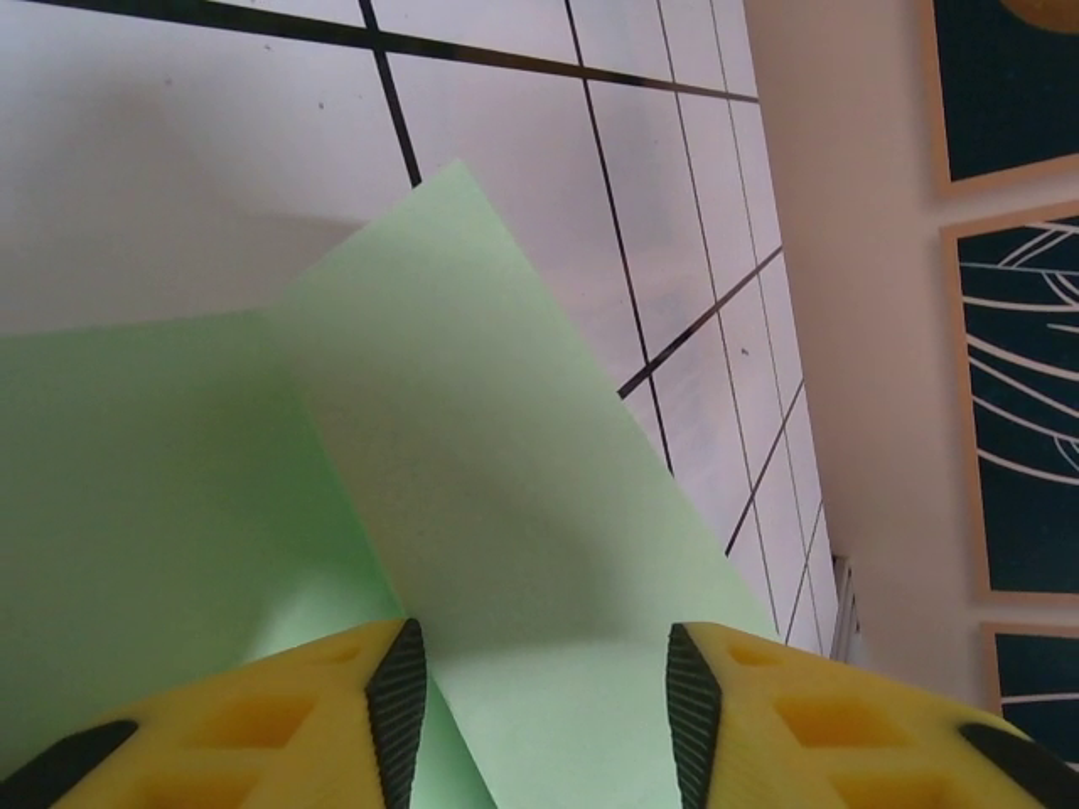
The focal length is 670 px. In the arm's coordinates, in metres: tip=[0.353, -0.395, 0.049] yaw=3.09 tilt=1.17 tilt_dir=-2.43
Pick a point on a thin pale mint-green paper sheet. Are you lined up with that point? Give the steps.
Thin pale mint-green paper sheet: pixel (533, 531)
Spot straight below the gripper: (546, 651)
Offset right in the picture ≈ -0.004 m
Offset up in the picture ≈ 0.017 m
Picture right, in the arm's axes = (cos(yaw), sin(yaw)) = (cos(3.09), sin(3.09)) = (-0.999, 0.052)
Picture up, in the arm's axes = (-sin(yaw), cos(yaw)) = (-0.052, -0.999)
Move = offset right × picture right + offset up × picture up = -0.004 × (-0.999, 0.052) + 0.017 × (-0.052, -0.999) = (0.003, -0.017) m
Target = tip + move = (0.353, -0.395) + (0.003, -0.017) = (0.356, -0.412) m
Distance to move = √(0.003² + (-0.017)²) = 0.017 m
Lined up (within 0.02 m)? 0.017 < 0.02, so yes
